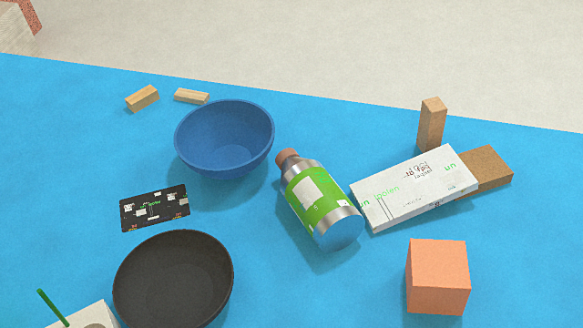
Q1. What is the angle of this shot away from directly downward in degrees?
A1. Approx. 42 deg

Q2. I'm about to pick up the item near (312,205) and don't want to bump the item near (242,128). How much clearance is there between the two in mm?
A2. Approx. 11 millimetres

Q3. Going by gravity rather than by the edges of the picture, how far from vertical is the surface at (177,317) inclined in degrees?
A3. Approx. 90 deg

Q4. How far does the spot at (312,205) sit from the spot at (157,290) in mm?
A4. Approx. 198 millimetres

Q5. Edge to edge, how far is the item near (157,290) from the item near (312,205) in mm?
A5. Approx. 91 millimetres

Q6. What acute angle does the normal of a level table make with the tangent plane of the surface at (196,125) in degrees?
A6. Approx. 25 deg

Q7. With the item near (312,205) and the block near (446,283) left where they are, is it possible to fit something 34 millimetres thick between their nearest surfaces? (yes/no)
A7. Yes

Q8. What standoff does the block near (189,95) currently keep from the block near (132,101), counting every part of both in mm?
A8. Approx. 24 millimetres

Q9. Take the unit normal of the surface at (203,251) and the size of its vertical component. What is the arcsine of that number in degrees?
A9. Approx. 48 deg

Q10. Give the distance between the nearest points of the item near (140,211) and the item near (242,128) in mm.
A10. Approx. 27 millimetres

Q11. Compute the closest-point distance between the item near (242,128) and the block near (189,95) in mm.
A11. Approx. 69 millimetres

